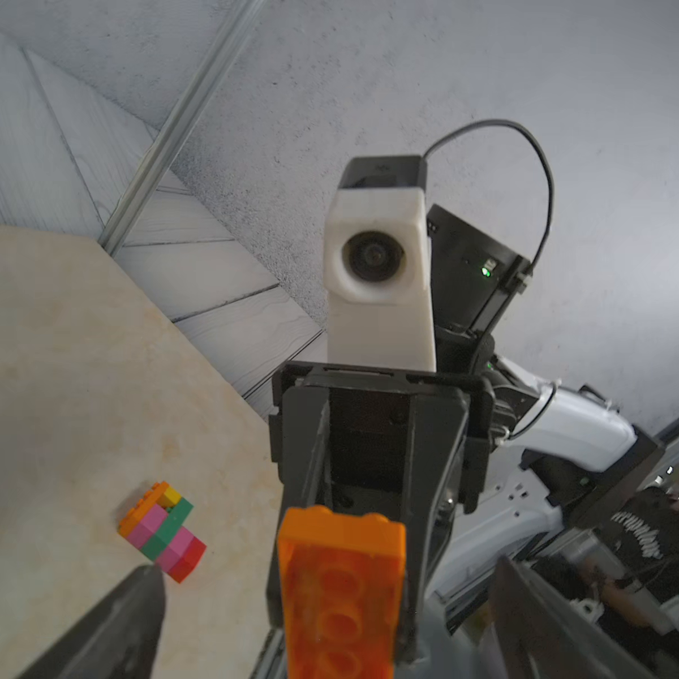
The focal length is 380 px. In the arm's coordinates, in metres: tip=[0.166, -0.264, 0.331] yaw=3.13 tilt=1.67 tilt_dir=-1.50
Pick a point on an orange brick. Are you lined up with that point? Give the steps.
Orange brick: at (342, 587)
Going straight down, the gripper lands at: (320, 575)
Error right in the image ≈ 0.004 m
Error up in the image ≈ -0.003 m
Image right, in the arm's axes = (cos(yaw), sin(yaw)) = (cos(3.13), sin(3.13)) = (-1.000, 0.012)
Image up, in the arm's axes = (-sin(yaw), cos(yaw)) = (-0.012, -1.000)
Move = error right × image right + error up × image up = 0.004 × (-1.000, 0.012) + (-0.003) × (-0.012, -1.000) = (-0.004, 0.003) m
Target = tip + move = (0.166, -0.264) + (-0.004, 0.003) = (0.162, -0.261) m
Distance to move = √((-0.004)² + 0.003²) = 0.005 m
Lined up (within 0.02 m)? 0.005 < 0.02, so yes
